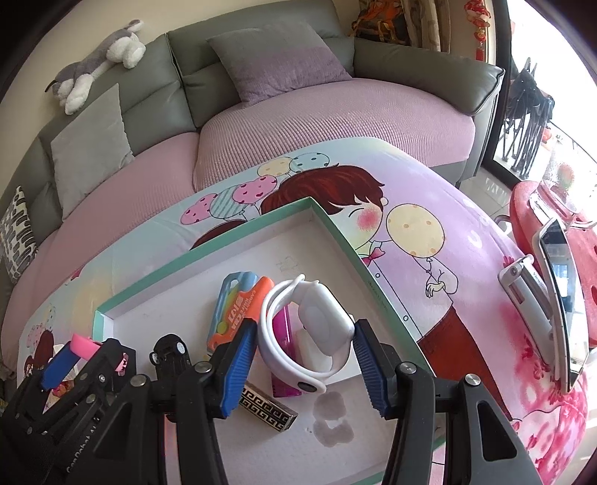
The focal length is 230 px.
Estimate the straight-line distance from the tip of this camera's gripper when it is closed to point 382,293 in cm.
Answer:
6.0

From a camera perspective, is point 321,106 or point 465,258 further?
point 321,106

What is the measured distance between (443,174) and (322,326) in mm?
661

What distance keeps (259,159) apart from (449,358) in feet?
1.328

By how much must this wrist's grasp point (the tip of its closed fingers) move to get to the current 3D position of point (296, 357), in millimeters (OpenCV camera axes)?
(-5, 28, 20)

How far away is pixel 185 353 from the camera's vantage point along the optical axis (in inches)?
6.24

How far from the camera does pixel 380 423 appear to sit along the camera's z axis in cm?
12.5

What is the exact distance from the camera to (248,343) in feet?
0.321

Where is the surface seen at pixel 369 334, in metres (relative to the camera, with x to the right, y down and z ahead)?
(0.029, 0.031, 0.095)

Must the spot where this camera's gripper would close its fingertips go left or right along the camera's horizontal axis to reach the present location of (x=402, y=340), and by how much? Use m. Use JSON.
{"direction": "right", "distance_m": 0.067}

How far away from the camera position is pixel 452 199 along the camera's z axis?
22.0 cm

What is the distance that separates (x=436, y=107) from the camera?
0.443 m

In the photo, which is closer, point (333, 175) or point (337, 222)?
point (337, 222)

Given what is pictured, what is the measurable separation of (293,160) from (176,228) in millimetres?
196

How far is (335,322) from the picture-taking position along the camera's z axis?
0.369 feet

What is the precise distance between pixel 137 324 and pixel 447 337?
0.301 meters

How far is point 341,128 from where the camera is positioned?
1.298ft

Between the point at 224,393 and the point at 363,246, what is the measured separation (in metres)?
0.171

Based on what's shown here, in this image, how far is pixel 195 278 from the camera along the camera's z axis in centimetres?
22.1

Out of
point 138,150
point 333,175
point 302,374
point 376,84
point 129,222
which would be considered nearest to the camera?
point 302,374

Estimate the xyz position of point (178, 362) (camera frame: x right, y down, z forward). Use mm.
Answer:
(-97, 77, 149)

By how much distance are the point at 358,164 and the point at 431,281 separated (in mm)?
187

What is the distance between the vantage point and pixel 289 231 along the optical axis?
0.754 feet

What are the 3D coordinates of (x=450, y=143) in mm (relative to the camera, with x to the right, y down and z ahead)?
(406, -332, 472)

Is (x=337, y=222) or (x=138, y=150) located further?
(x=138, y=150)

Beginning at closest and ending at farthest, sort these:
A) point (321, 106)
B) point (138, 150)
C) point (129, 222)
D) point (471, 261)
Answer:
point (471, 261)
point (129, 222)
point (321, 106)
point (138, 150)

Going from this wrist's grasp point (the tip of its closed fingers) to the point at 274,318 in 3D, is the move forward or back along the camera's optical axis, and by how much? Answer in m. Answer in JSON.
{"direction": "forward", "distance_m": 0.043}
